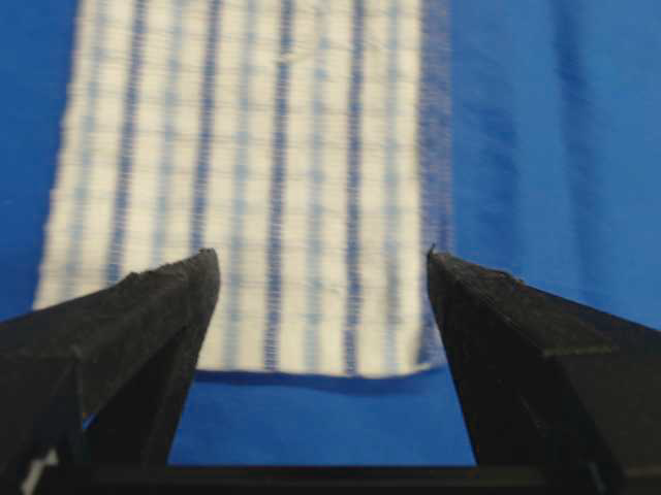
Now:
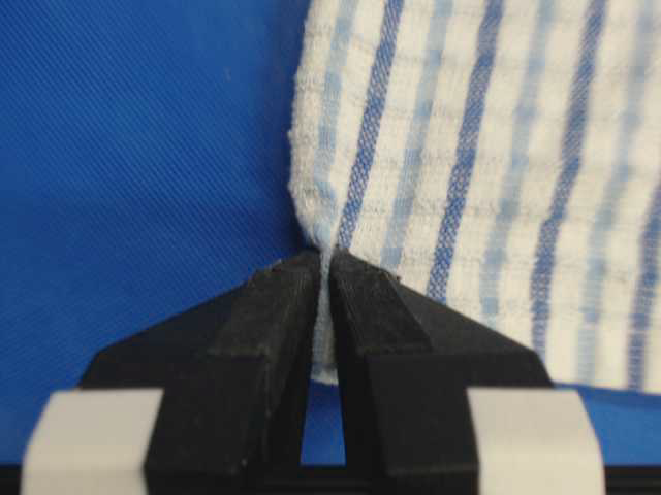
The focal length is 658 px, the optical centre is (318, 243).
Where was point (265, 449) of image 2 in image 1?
on the gripper
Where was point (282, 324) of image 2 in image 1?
on the gripper
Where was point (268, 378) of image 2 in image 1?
on the gripper
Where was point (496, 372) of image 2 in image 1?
on the gripper
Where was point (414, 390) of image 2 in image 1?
on the gripper
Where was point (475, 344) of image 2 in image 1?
on the gripper
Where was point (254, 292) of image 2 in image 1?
on the gripper
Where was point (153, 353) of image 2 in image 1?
on the gripper
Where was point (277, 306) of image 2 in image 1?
on the gripper
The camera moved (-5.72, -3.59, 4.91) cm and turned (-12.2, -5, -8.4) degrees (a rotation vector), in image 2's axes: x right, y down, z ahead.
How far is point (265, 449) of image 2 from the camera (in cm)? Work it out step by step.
Match in image 1: it moves with the camera, so can't triangulate
Estimated depth ≈ 7.8 cm
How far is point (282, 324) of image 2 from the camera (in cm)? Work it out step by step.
Match in image 1: it moves with the camera, so can't triangulate
Estimated depth ≈ 10.0 cm
